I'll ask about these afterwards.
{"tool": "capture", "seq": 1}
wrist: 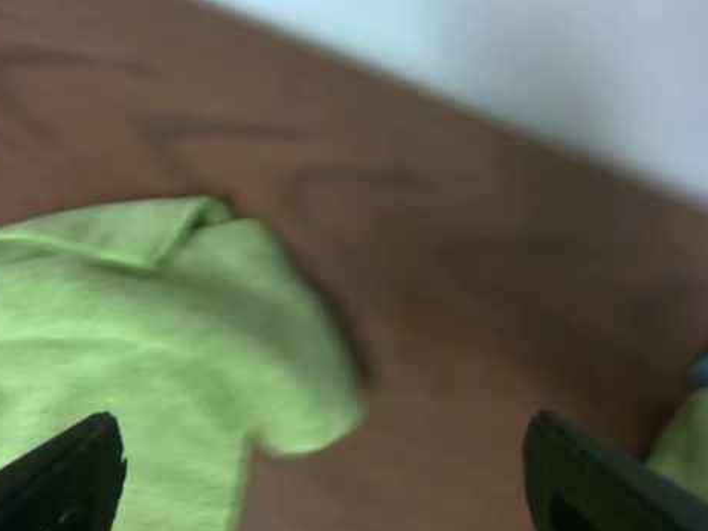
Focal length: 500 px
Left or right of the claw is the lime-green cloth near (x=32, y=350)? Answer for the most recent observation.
left
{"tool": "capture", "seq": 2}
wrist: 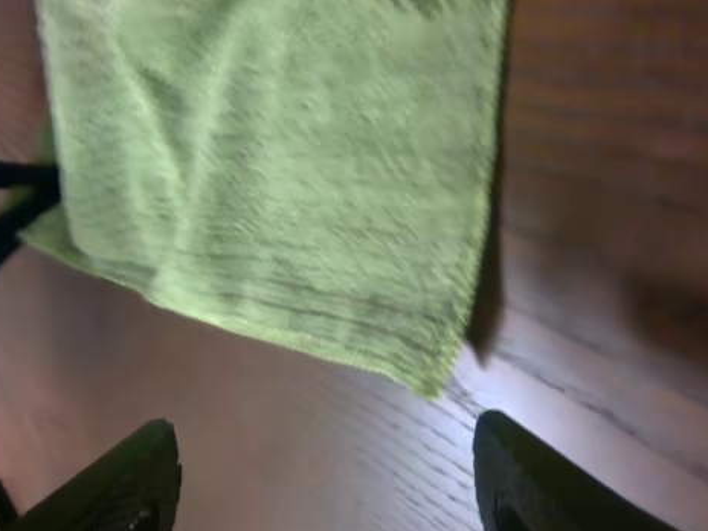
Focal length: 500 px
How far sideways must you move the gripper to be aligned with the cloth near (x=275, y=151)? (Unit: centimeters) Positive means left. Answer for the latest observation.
1.5
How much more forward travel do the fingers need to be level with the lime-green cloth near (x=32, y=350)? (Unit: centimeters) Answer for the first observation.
15.4
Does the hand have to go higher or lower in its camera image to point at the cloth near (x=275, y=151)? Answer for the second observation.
up
